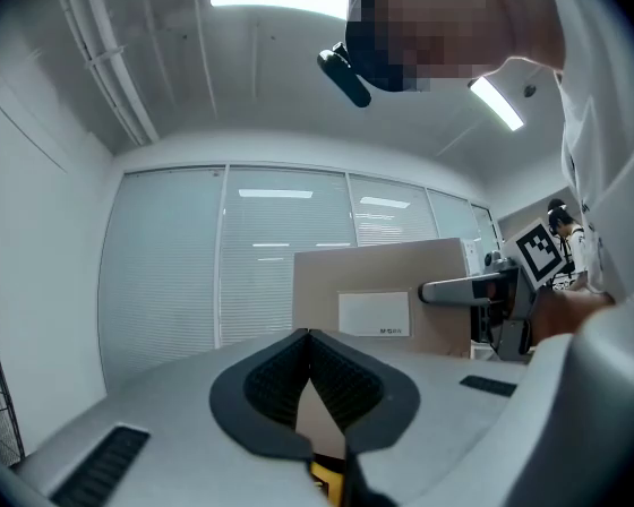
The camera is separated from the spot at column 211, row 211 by 119.3 centimeters.
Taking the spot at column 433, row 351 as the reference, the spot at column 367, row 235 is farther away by 136.4 centimeters.
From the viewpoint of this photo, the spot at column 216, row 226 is 118.1 centimeters away.
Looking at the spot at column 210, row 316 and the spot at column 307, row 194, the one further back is the spot at column 307, row 194.
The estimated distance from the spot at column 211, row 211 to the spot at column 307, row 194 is 81.8 centimeters.
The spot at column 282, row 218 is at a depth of 133.6 centimeters.
